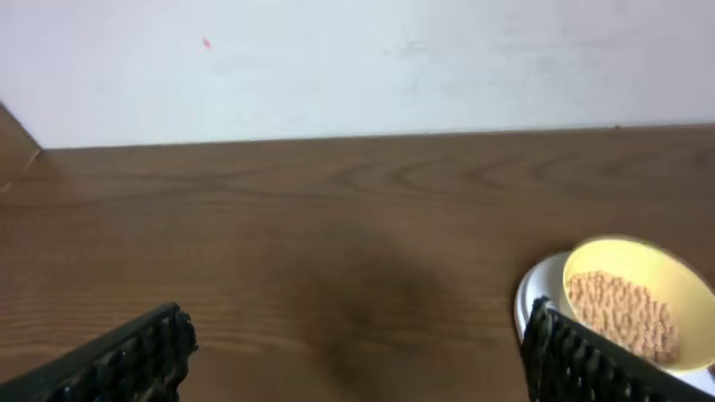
In the left-right direction, the white scale located at x=540, y=284 is displaced from the claw by 7.0 inches to the right.
The camera sees the pale yellow bowl located at x=619, y=256 at a depth of 13.3 inches.
The remaining forward travel before the fingers are even with the white scale located at x=540, y=284 is 8.5 inches.
Horizontally, the pale yellow bowl located at x=619, y=256 is offset from the gripper to the right.
